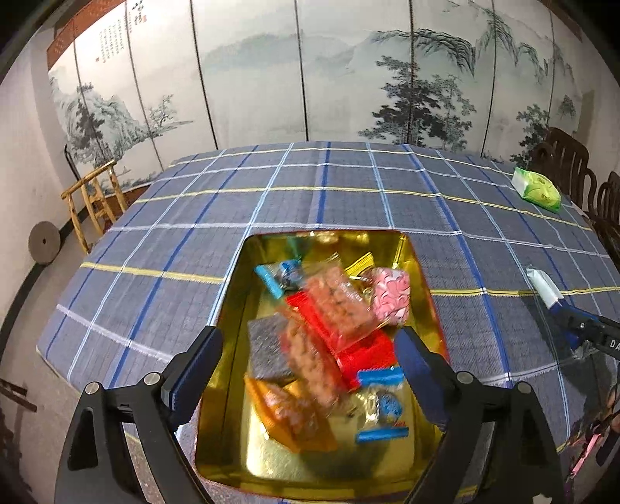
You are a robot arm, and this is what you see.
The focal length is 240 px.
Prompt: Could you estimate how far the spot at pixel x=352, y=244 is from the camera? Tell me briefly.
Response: That's 25.8 cm.

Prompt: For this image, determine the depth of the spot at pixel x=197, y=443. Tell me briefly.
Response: Looks like 11.2 cm.

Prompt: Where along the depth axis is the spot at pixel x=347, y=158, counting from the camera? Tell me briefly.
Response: It's about 51.2 cm away.

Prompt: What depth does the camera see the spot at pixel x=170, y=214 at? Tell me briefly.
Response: It's roughly 40.3 cm from the lens.

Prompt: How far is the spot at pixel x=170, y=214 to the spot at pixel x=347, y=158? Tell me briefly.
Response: roughly 40.2 cm

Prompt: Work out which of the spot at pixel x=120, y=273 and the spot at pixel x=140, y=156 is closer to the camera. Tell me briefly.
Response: The spot at pixel x=120, y=273 is closest.

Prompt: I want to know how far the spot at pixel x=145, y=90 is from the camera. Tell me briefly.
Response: About 86.5 cm.

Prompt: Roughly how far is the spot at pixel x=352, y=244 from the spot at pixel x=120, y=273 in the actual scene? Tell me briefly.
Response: About 36.0 cm, straight-line.

